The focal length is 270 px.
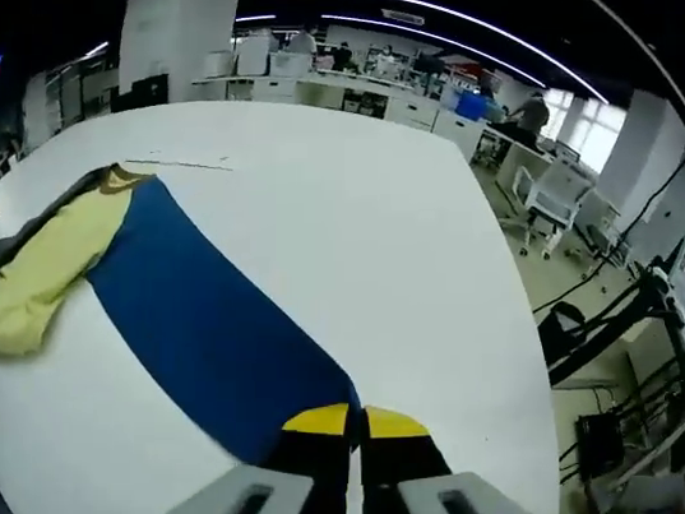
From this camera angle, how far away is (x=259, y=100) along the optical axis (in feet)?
6.477

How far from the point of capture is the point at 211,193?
332 mm

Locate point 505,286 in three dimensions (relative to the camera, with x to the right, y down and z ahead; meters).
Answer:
(0.196, 0.032, 0.280)

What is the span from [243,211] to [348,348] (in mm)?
210

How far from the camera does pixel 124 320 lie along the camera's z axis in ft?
0.552

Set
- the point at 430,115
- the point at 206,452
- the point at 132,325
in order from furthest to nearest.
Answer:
the point at 430,115, the point at 132,325, the point at 206,452

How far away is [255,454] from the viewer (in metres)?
0.120

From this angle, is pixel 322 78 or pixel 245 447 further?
pixel 322 78

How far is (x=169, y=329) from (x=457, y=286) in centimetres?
27.3

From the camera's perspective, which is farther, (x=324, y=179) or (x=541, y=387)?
(x=324, y=179)

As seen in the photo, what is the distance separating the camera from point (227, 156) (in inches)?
17.09

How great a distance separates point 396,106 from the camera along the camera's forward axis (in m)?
1.886

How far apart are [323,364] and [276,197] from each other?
237mm

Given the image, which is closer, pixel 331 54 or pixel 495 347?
pixel 495 347

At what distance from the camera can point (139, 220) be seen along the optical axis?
0.863 feet

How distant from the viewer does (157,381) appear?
5.58 inches

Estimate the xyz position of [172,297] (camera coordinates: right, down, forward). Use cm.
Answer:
(-14.5, 3.2, 19.5)

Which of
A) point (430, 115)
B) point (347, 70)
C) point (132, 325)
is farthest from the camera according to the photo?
point (347, 70)

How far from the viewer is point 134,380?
137 mm

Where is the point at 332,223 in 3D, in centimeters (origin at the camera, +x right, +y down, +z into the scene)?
(-1.2, -3.9, 31.2)

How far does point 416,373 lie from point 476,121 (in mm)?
2354

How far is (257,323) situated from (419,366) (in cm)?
12.8

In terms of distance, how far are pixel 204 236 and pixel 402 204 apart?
26.5 cm
